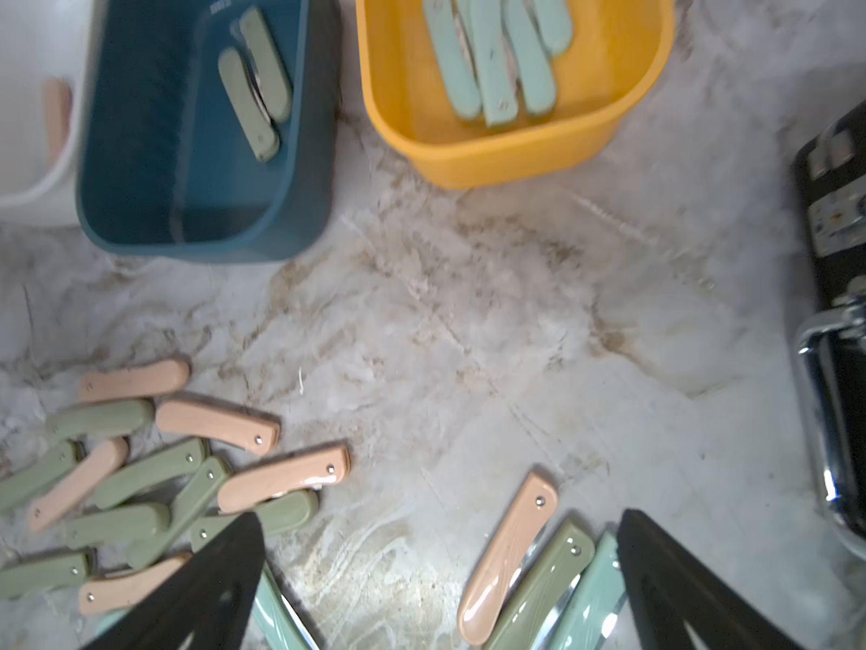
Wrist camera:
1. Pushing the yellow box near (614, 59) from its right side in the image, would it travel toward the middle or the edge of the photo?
the middle
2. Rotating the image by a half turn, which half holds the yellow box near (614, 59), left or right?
left
